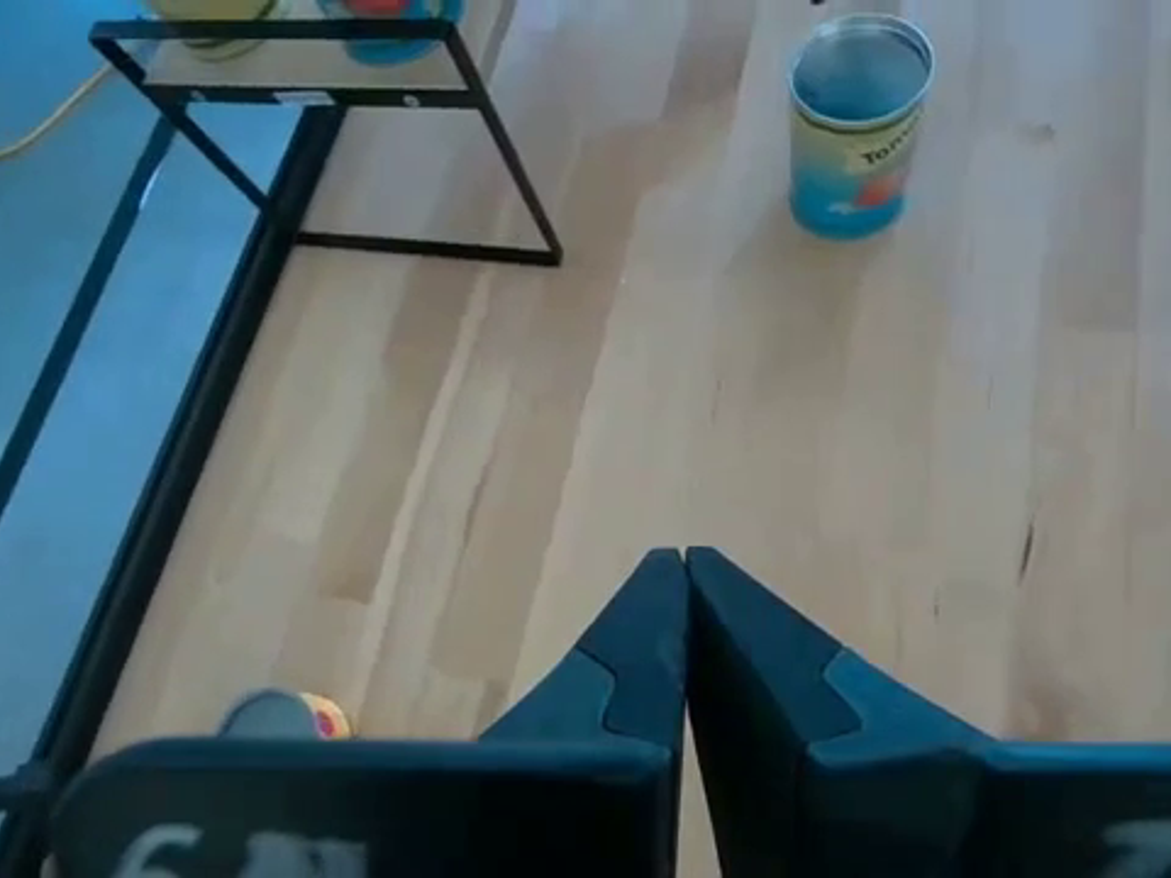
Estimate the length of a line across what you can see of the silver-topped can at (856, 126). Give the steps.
True span ≈ 5.8 cm
Edges: (794, 126), (916, 126)
Span in the image = 916 - 794 = 122 px
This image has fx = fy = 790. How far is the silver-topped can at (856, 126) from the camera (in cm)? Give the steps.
Distance = focal length * true span / span in the image = 790 * 5.8 / 122 = 37.6 cm
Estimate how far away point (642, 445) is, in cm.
44.5
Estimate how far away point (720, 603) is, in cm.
8.6
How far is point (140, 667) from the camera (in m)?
0.469
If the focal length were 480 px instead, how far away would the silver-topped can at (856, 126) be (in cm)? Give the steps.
Distance = focal length * true span / span in the image = 480 * 5.8 / 122 = 22.8 cm
